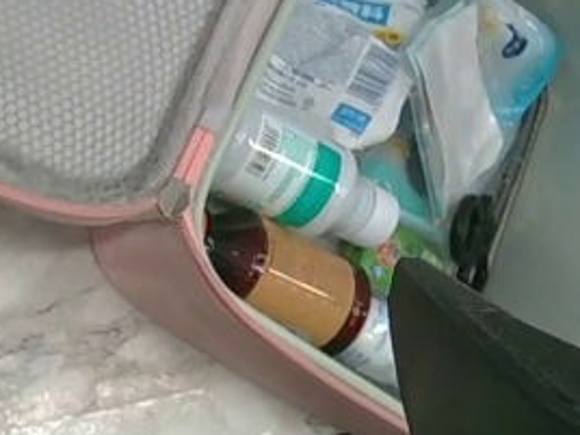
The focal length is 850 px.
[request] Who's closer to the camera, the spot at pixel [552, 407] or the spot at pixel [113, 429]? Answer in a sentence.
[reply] Pretty sure it's the spot at pixel [552, 407].
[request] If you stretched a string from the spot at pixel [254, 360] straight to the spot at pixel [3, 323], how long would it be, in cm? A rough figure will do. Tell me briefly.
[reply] 10cm
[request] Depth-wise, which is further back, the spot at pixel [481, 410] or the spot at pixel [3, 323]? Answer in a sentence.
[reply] It's the spot at pixel [3, 323].
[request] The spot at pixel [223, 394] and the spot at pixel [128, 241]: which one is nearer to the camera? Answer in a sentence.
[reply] That would be the spot at pixel [128, 241].
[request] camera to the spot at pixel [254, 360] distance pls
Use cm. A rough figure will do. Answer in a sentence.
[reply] The spot at pixel [254, 360] sits about 34cm away.
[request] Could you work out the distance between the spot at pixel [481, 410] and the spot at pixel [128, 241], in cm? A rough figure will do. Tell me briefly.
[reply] roughly 22cm
